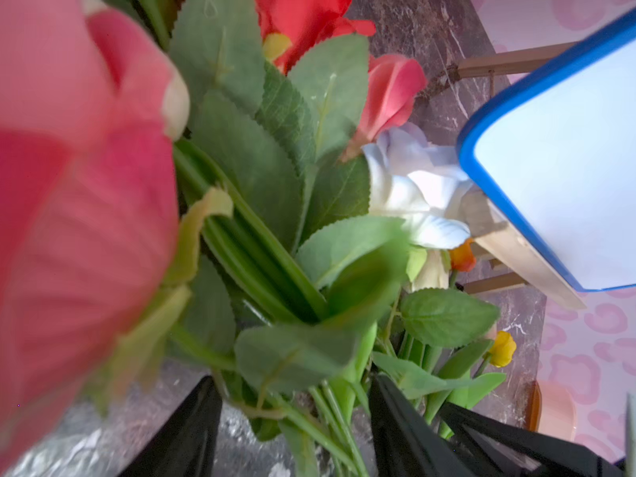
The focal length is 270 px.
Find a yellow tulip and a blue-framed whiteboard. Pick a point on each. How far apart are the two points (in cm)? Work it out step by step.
Yellow tulip: at (504, 346), depth ≈ 32.0 cm
Blue-framed whiteboard: at (572, 146), depth ≈ 9.3 cm
Offset in the image plane ≈ 21.7 cm
Depth offset = 32.0 - 9.3 = 22.7 cm
Total distance = √(offset in the image plane² + depth offset²) = √(21.7² + 22.7²) = 31.4 cm
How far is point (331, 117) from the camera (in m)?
0.097
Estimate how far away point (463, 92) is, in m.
0.283
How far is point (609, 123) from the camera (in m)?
0.085
